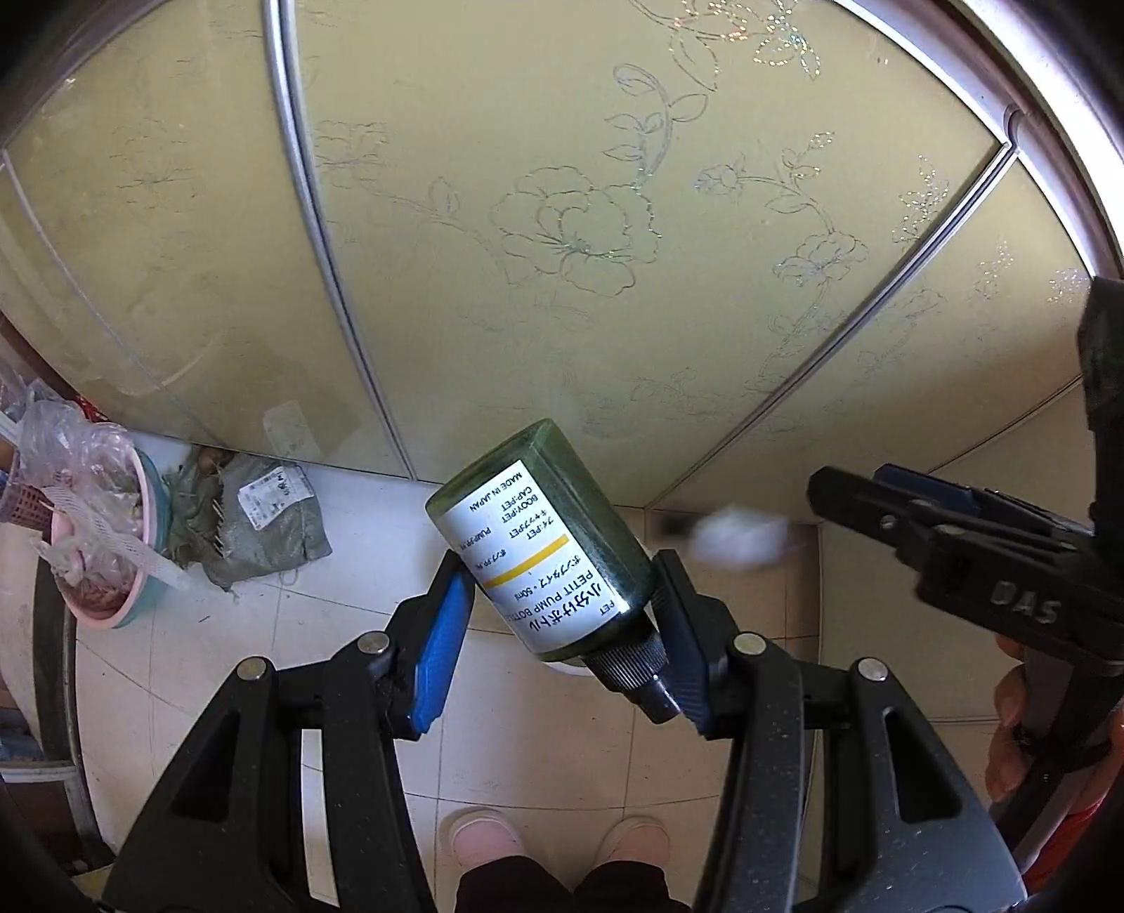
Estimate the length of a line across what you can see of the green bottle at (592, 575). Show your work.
Real size: about 3.6 cm
Edges: (513, 631), (638, 543)
Size in the image = sqrt((638 - 513)^2 + (631 - 543)^2) = 153 px
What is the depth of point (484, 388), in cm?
38.3
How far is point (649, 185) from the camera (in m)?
0.18
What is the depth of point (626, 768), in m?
0.51
